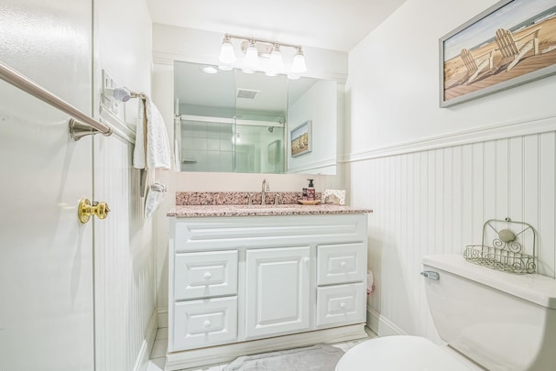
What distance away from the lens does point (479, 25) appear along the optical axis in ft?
3.90

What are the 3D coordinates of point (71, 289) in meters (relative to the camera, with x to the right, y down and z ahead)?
(-0.52, 0.26, 0.68)

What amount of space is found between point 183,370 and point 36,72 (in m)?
1.58

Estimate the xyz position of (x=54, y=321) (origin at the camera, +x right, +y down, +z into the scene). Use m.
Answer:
(-0.49, 0.30, 0.60)

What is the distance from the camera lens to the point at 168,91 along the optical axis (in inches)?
75.8

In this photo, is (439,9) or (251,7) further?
(251,7)

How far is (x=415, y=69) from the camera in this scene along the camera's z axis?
5.12 ft

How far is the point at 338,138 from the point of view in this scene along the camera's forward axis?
2.29 m

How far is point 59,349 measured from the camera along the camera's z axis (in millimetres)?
616

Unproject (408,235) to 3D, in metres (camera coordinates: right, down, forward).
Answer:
(0.79, 0.30, 1.61)

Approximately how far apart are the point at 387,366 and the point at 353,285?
2.89 ft

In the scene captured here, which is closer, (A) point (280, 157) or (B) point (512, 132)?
(B) point (512, 132)

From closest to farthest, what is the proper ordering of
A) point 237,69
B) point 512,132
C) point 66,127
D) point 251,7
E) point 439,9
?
point 66,127
point 512,132
point 439,9
point 251,7
point 237,69

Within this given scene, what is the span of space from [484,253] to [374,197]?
2.67 feet

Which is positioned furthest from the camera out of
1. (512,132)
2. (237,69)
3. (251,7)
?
(237,69)

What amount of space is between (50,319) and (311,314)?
1387mm

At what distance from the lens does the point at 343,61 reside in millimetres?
2259

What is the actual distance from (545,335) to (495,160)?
678 mm

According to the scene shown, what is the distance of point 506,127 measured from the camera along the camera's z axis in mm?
1095

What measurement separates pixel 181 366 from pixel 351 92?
2.24 meters

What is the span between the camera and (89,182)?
789mm

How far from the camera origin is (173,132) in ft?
6.32

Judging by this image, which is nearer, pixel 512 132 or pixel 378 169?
pixel 512 132
